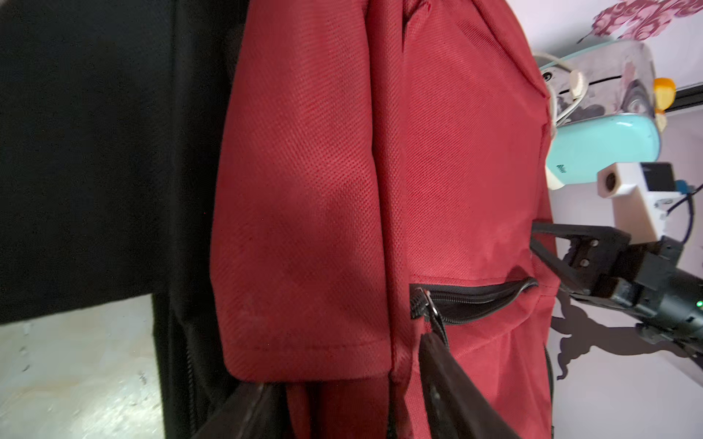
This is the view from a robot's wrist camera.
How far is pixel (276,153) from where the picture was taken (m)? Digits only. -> 0.07
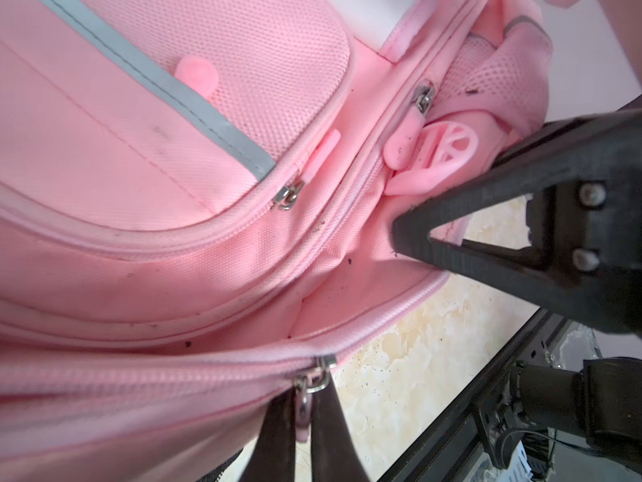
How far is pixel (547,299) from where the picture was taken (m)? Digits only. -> 0.11
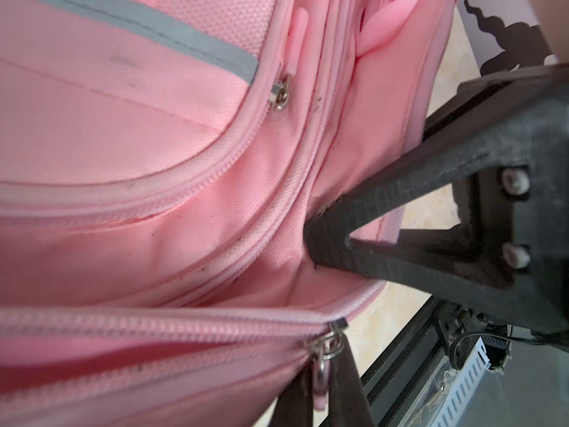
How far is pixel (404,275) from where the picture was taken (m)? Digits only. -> 0.09
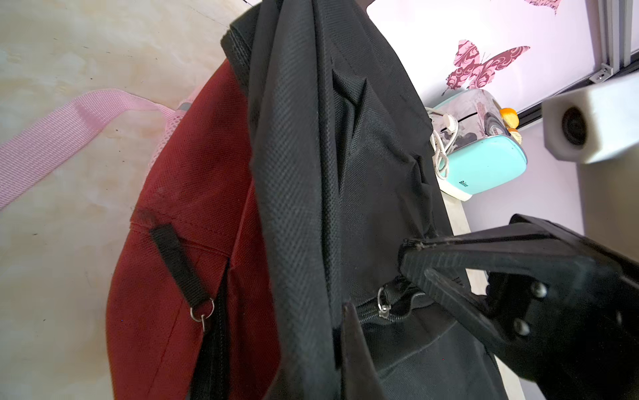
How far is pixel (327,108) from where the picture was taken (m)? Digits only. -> 0.09
